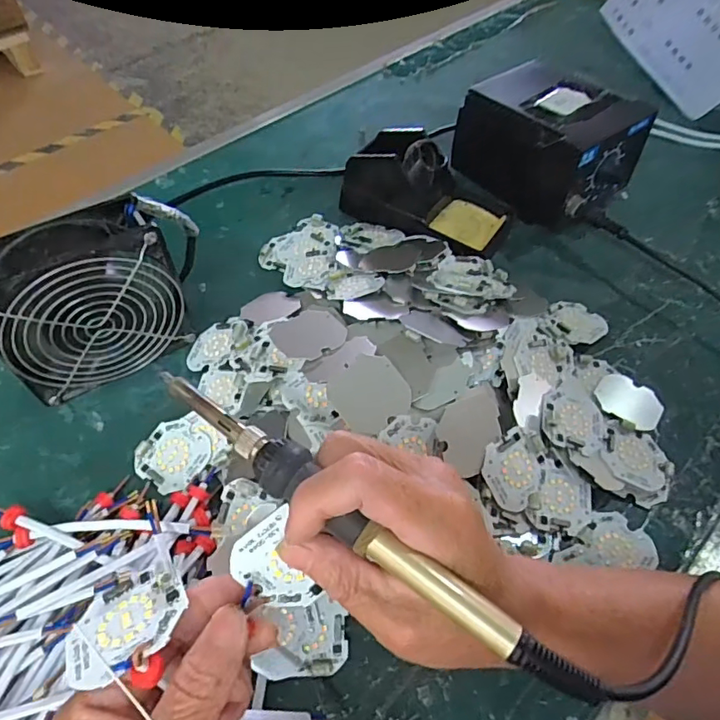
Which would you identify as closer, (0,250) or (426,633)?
(426,633)

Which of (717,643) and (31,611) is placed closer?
(717,643)

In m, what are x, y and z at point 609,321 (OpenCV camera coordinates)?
(0.210, -0.033, 0.441)

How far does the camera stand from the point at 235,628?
20.3 centimetres

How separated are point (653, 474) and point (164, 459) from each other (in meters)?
0.334

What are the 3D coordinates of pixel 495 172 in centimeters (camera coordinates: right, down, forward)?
(13.3, -18.4, 51.3)

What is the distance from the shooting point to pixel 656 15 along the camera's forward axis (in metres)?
0.608

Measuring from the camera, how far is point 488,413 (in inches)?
13.57

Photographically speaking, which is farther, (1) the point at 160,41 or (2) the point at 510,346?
(1) the point at 160,41

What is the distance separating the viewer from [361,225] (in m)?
0.488

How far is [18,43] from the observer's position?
1860 millimetres

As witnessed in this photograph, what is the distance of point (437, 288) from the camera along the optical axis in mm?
391

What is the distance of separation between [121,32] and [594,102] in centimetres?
229.9

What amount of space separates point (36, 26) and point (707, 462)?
2798mm

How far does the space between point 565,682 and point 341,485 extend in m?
0.099

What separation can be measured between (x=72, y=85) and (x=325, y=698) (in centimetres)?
232.1

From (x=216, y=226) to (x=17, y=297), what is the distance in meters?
0.220

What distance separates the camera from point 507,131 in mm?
487

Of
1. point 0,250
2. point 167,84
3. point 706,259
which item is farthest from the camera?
point 167,84

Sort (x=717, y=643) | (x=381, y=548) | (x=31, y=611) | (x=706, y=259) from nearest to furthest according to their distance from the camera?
1. (x=381, y=548)
2. (x=717, y=643)
3. (x=31, y=611)
4. (x=706, y=259)

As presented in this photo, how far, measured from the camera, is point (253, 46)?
1963 millimetres

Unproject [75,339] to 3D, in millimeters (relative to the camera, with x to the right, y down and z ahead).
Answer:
(-189, -13, 348)

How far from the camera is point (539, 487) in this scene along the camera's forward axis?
34.4 centimetres
